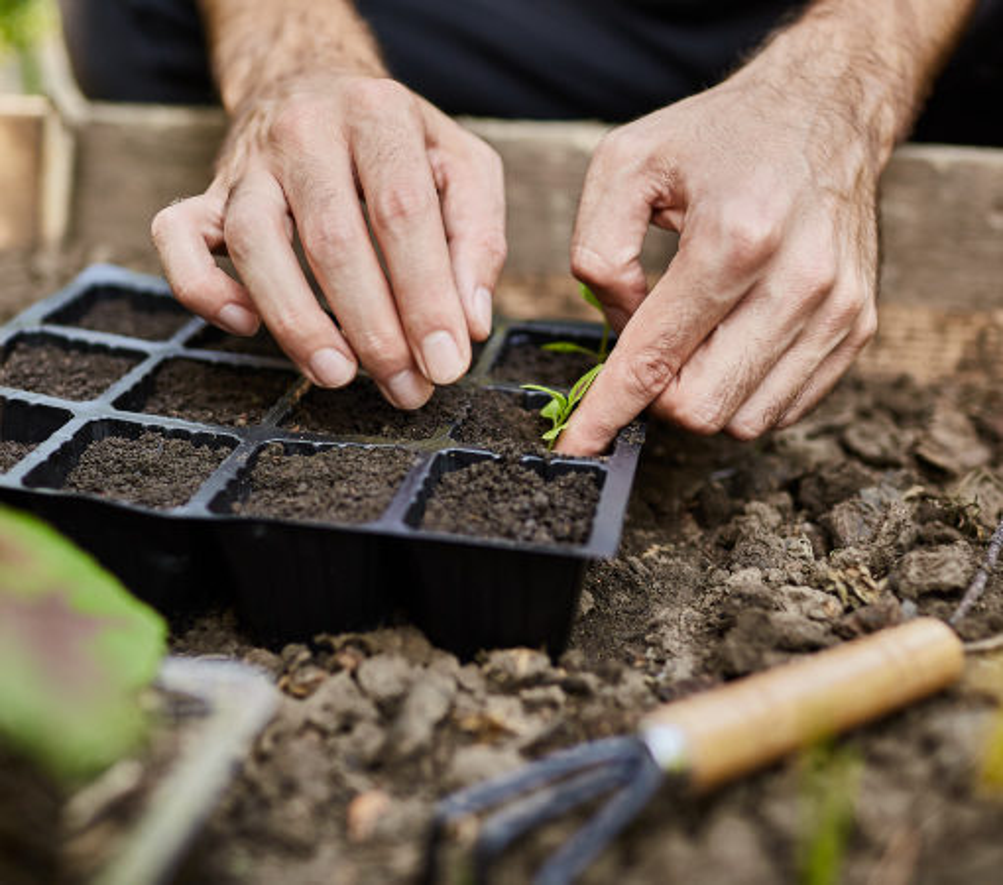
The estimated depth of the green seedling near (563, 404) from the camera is seventeen inches.
